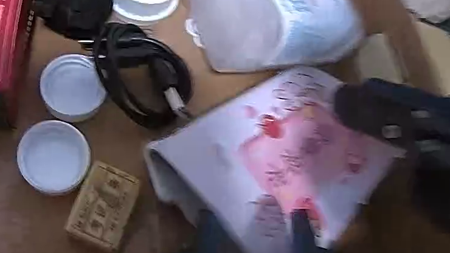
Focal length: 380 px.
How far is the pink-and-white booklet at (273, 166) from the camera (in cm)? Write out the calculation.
True size ≈ 7.3 cm
Edge pixels: (219, 106), (339, 240)
Size in the image = sqrt((339 - 219)^2 + (240 - 106)^2) = 180 px
Depth = focal length * true size / size in the image = 380 * 7.3 / 180 = 15.4 cm
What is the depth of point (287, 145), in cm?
15.4
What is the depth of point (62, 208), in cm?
13.2
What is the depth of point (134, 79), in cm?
16.2
